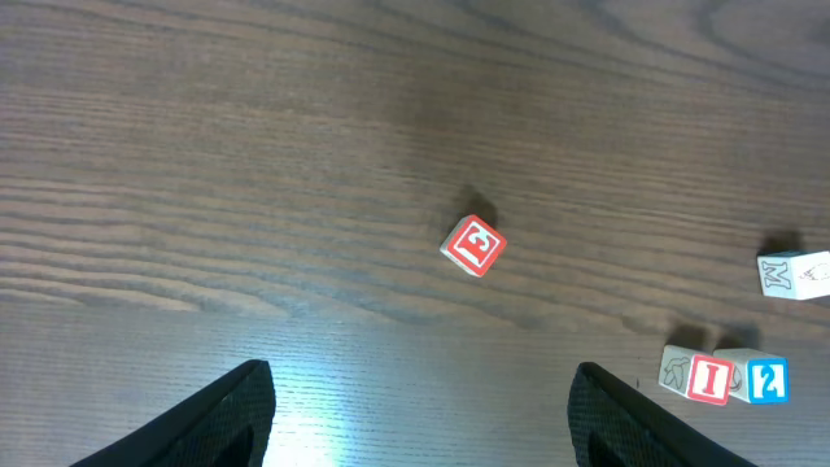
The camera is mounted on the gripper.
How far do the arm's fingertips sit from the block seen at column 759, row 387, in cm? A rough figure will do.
About 31 centimeters.

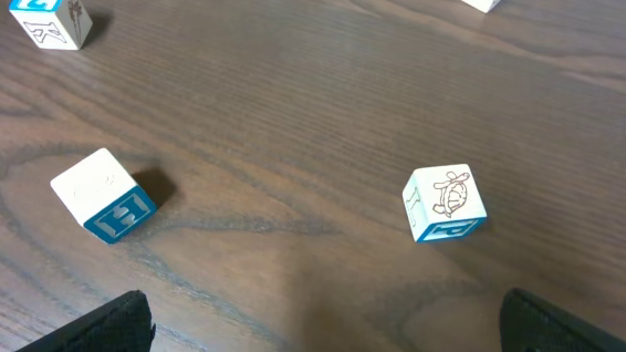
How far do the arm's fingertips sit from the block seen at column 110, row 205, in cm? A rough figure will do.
About 12 centimeters.

